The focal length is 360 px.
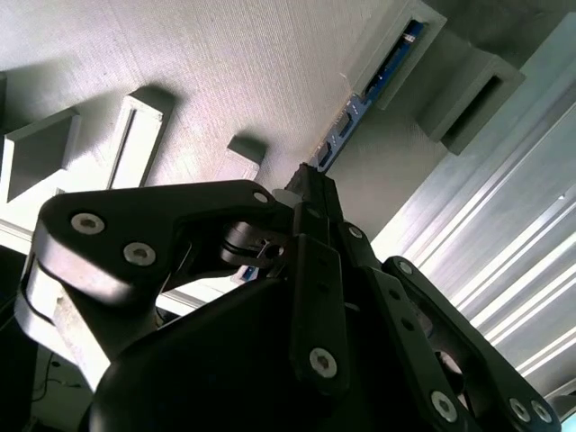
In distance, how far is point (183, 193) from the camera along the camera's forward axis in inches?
3.90

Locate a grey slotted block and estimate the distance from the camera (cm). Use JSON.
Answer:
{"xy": [432, 25], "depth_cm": 11.7}

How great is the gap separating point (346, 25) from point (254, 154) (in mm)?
66

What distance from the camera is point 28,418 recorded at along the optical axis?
1740 millimetres

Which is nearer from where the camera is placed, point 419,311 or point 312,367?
point 312,367

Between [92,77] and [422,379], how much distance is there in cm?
17.2

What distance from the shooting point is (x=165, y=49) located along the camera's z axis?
0.149 metres

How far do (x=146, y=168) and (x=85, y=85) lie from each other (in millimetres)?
45

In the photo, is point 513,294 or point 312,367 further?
point 513,294

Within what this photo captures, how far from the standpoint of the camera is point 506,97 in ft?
0.418

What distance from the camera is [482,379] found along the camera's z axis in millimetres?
90

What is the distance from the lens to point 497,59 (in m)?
0.121

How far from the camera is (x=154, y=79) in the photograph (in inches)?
6.15

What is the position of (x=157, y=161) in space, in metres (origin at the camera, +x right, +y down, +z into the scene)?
(-0.064, -0.026, 0.177)

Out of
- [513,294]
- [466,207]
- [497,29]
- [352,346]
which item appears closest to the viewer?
[352,346]

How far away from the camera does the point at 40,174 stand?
158mm

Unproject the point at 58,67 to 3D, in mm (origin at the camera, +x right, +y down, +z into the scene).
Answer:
(-101, -65, 157)

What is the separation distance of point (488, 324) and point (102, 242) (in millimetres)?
237
